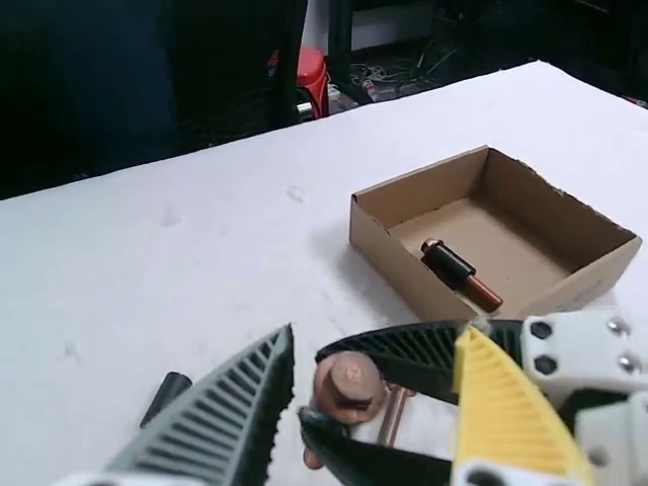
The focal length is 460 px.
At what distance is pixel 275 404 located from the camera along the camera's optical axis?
0.351ft

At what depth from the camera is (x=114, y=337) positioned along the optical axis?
378 mm

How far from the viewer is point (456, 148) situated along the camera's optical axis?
2.047 feet

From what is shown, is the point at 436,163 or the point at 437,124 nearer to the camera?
the point at 436,163

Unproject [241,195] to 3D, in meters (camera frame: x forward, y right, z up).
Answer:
(0.517, -0.096, 0.057)

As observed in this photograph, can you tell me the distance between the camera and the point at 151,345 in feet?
1.214

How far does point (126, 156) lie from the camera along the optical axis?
681 mm

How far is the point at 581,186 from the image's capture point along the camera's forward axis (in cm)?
58.4

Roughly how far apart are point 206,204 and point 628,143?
58.9cm

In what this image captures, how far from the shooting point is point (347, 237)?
467mm

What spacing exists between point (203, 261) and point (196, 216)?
73 mm

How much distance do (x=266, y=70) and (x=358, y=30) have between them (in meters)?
1.767

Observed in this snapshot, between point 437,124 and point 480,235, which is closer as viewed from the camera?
point 480,235

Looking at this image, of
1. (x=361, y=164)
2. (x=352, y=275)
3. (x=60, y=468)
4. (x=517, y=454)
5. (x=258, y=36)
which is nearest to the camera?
(x=517, y=454)

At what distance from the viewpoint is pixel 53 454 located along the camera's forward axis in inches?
12.10

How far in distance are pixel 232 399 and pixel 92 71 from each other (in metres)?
0.610

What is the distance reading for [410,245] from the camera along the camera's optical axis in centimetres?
47.8

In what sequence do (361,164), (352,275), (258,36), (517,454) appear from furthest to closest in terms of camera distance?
(258,36)
(361,164)
(352,275)
(517,454)

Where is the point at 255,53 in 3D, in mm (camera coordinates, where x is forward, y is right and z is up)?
(795, -122, 335)

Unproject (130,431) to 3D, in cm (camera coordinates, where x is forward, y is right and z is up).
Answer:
(31.8, -13.6, -12.8)

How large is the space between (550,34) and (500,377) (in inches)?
76.38

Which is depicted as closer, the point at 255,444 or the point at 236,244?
the point at 255,444

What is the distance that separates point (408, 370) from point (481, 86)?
2.384ft
